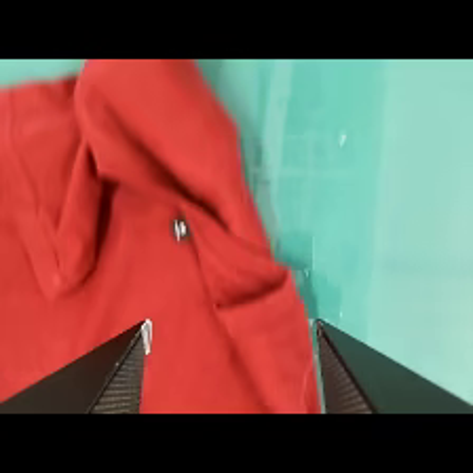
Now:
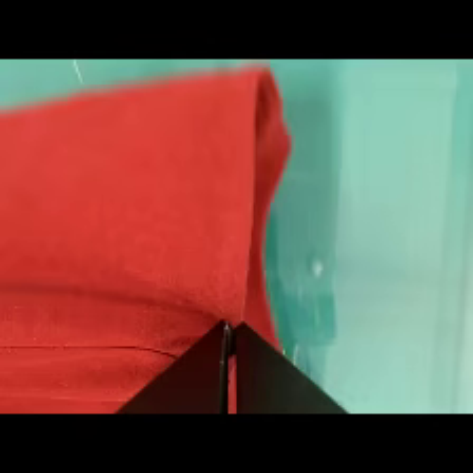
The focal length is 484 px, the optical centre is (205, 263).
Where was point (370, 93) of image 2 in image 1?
out of view
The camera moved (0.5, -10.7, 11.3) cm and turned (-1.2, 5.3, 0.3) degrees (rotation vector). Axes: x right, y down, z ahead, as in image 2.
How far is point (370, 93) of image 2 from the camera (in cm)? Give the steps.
Same point in image 1: out of view, so can't triangulate
Depth by eye ≈ 25.0 cm
